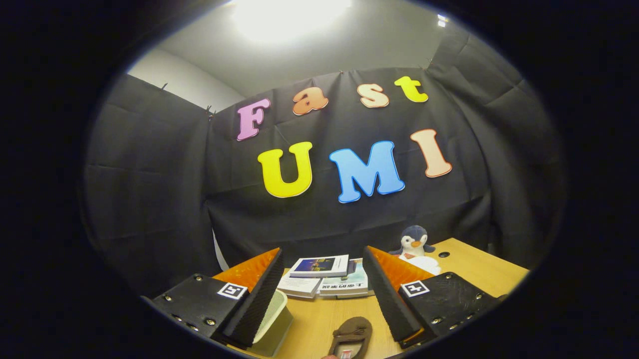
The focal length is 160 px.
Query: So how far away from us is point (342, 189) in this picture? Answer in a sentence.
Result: That's 32.1 inches.
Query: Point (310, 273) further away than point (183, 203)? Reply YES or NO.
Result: NO
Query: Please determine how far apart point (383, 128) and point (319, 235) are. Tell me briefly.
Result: Roughly 28.9 inches in a straight line.
